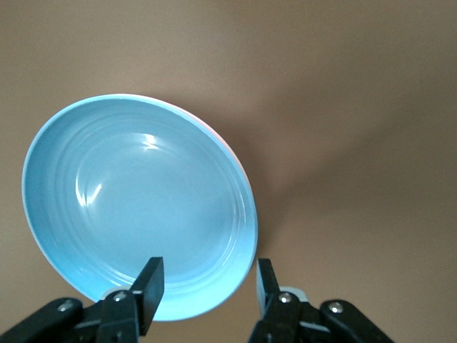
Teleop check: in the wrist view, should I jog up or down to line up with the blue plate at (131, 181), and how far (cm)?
Up by 4.1 centimetres
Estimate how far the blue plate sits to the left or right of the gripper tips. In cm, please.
Left by 7.8 centimetres
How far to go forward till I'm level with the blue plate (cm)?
9.2 centimetres
